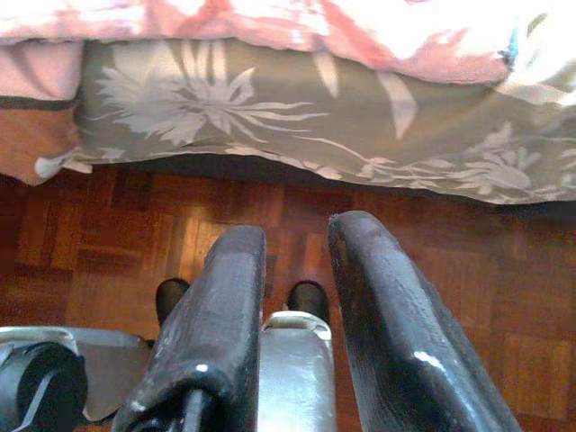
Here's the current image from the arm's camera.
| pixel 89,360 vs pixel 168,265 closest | pixel 89,360 |
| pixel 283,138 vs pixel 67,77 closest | pixel 67,77 |
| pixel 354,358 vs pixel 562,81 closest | pixel 354,358 |
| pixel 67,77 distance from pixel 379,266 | 13 in |
